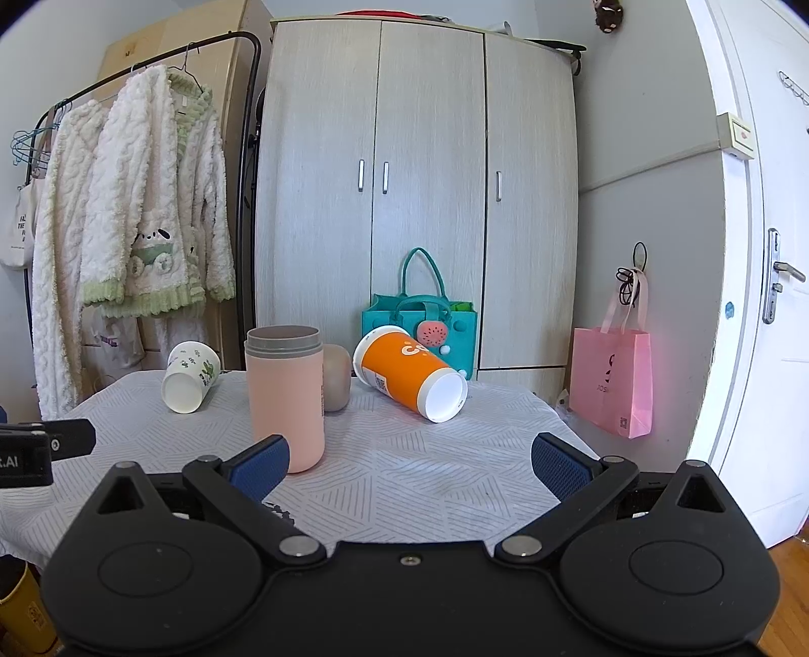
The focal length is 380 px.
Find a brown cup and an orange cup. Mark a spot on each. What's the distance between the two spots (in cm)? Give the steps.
Brown cup: at (337, 368), depth ≈ 39.5 cm
Orange cup: at (411, 373), depth ≈ 40.7 cm
Offset across the image ≈ 7.8 cm
Depth offset = 40.7 - 39.5 = 1.2 cm
Distance = sqrt(offset across the image^2 + depth offset^2) = sqrt(7.8^2 + 1.2^2) = 7.9 cm
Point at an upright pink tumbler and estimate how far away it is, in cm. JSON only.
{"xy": [285, 397], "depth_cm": 26.4}
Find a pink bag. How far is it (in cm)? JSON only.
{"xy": [612, 379], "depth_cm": 87.9}
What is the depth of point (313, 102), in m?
0.931
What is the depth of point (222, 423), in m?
0.361
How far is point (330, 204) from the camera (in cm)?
102.6
